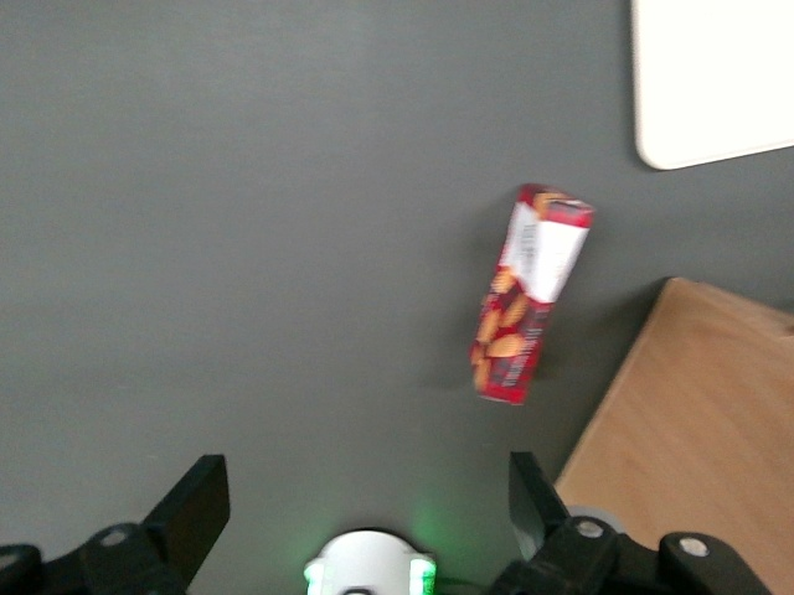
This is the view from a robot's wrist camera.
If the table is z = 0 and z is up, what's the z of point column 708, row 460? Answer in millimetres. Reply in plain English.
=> Its height is 189 mm.
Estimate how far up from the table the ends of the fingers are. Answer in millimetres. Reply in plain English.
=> I'd estimate 399 mm.
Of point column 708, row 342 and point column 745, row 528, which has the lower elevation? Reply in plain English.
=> Point column 708, row 342 is lower.
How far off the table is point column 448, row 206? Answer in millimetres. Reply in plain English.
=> It's 0 mm up.
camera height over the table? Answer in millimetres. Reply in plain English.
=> It's 532 mm up.
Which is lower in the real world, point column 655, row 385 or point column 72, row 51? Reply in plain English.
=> It's point column 72, row 51.
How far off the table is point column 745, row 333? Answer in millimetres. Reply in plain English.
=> It's 144 mm up.
